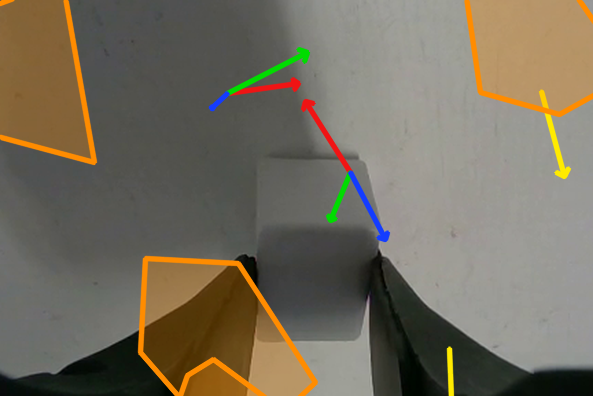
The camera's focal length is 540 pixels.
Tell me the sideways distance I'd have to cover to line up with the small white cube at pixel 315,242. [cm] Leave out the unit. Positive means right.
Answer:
0.1
